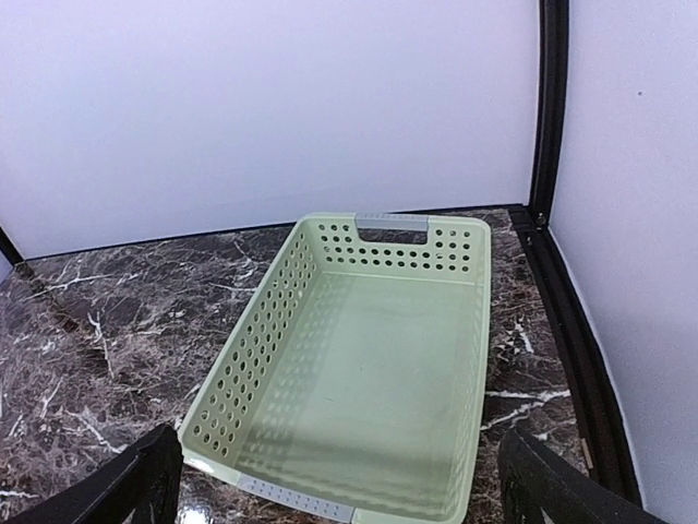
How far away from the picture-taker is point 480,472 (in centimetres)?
25.9

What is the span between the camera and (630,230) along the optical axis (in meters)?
0.283

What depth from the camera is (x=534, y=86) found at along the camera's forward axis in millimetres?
411

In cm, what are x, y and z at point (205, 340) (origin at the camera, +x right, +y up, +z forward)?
(-16.0, -9.2, 42.3)

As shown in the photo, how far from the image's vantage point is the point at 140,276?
1.795 ft

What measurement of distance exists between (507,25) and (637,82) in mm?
198

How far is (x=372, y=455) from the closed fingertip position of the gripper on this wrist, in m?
0.225

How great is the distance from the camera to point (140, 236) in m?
0.657

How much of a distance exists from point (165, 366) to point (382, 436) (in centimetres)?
26.7

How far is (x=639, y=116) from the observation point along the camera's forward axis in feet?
0.785

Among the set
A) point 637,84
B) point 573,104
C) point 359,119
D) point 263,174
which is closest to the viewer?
point 637,84

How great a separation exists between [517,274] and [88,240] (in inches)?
31.47

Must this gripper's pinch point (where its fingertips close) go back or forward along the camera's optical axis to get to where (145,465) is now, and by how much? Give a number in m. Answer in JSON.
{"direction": "back", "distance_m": 0.020}

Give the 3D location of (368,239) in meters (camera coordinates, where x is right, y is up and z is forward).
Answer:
(0.034, 0.028, 0.436)

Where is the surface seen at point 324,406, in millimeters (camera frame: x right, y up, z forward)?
(-13, -133, 331)

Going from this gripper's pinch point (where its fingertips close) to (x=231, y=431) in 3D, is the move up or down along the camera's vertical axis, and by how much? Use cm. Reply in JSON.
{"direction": "down", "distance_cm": 9.7}

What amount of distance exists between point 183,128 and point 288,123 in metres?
0.164

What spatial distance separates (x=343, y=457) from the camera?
0.952ft

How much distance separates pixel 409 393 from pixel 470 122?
35.6 centimetres

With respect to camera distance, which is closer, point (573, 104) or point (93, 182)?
point (573, 104)

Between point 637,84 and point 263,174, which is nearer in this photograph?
point 637,84

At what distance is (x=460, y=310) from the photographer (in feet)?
1.256

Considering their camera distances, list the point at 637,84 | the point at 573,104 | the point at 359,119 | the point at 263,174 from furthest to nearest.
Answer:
the point at 263,174
the point at 359,119
the point at 573,104
the point at 637,84

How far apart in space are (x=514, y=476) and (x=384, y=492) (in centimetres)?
21.9

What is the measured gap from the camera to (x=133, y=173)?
0.563 m

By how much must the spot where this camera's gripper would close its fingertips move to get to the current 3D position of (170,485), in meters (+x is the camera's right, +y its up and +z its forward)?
(-0.047, -0.010, -0.009)

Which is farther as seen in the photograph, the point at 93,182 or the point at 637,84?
the point at 93,182
